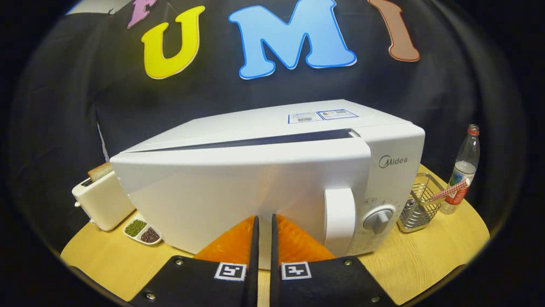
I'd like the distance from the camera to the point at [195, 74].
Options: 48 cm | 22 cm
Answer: 48 cm
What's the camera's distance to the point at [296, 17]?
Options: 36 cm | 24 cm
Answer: 36 cm
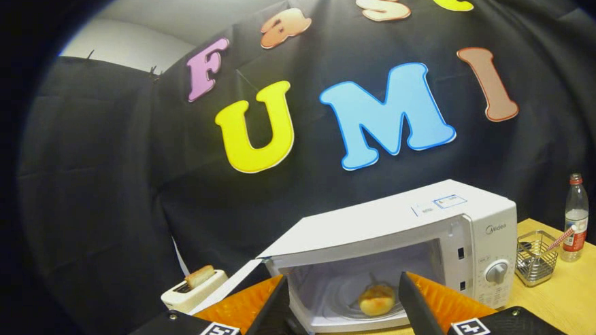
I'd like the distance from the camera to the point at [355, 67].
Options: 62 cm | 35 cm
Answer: 62 cm
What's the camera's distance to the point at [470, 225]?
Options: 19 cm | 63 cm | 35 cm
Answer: 19 cm
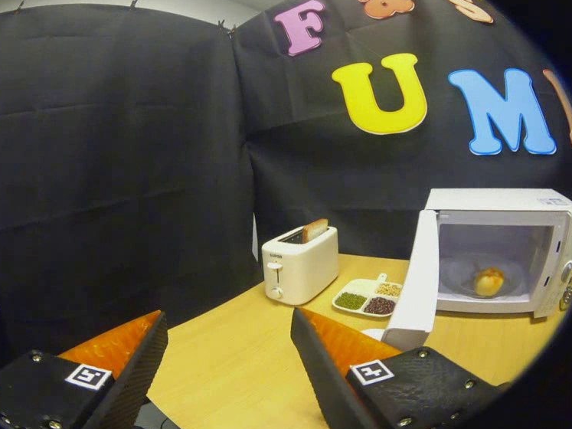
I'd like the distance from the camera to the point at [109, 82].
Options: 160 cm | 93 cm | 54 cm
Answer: 54 cm
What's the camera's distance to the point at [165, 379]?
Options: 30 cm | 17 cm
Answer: 30 cm
